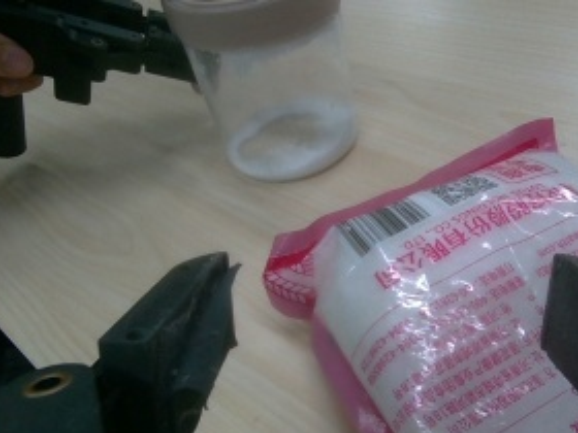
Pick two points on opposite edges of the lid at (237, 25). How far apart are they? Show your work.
Real size ≈ 6.8 cm
Edges: (170, 25), (320, 25)
Size in the image = 320 - 170 = 150 px
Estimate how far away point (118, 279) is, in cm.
21.1
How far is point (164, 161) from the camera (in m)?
0.27
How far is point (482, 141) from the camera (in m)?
0.25
